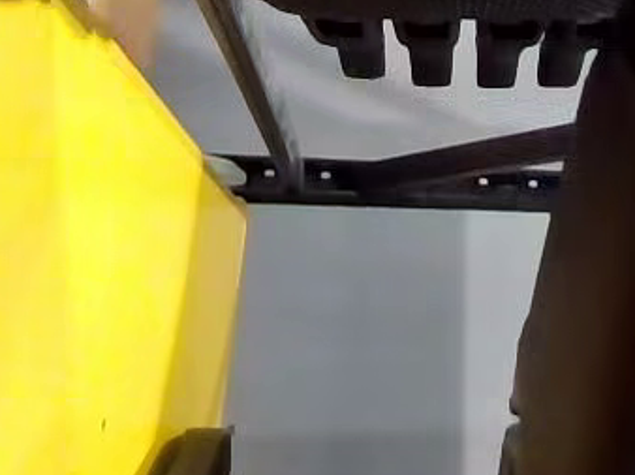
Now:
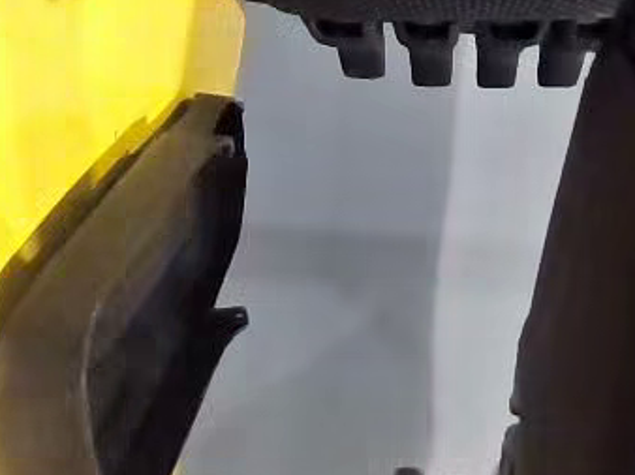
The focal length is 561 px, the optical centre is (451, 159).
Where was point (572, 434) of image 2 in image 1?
on the gripper
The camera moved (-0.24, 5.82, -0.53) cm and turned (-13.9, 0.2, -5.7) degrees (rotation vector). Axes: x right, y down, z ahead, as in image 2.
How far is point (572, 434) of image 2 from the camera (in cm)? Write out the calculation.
Match in image 1: it moves with the camera, so can't triangulate
Depth ≈ 6.7 cm
